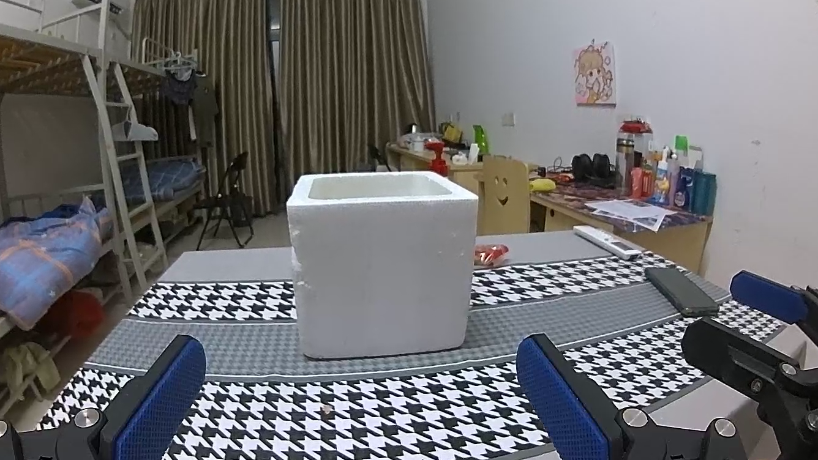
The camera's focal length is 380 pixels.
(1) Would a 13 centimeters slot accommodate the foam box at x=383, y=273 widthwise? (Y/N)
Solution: N
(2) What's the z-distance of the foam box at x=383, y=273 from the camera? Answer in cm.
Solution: 34.1 centimeters
